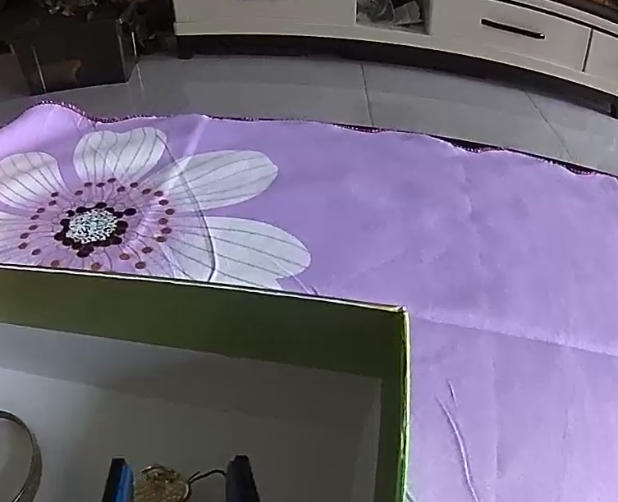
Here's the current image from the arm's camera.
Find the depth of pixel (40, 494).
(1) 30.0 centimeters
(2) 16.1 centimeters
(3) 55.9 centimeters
2
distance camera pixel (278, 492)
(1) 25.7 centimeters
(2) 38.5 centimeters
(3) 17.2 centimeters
3
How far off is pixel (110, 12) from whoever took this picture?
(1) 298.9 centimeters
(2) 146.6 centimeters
2
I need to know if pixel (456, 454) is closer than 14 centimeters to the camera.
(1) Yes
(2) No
2
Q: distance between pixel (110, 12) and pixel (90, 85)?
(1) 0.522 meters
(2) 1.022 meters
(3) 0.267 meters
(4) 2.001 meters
3
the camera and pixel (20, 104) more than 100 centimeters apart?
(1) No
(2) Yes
2
